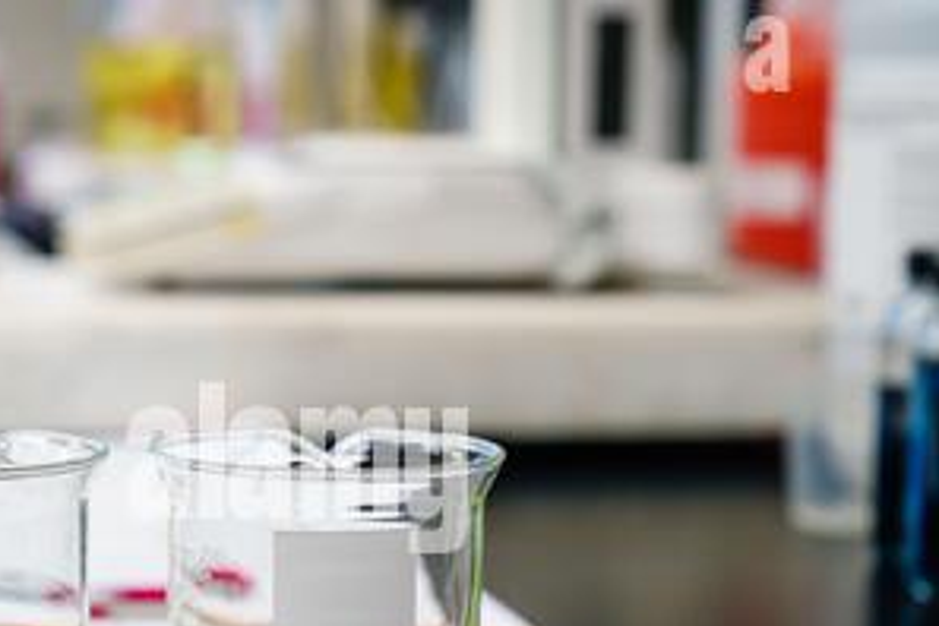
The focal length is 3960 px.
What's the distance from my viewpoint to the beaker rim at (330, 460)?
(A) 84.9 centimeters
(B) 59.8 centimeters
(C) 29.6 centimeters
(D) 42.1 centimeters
A
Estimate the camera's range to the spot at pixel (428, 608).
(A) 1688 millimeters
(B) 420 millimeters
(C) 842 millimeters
C
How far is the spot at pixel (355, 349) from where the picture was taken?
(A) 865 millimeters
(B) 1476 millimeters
B
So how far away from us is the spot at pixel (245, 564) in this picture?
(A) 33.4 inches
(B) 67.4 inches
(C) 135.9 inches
A
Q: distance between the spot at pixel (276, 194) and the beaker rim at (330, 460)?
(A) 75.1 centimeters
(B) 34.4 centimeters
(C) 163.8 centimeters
A
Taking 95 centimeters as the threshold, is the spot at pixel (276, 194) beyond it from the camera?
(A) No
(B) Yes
B
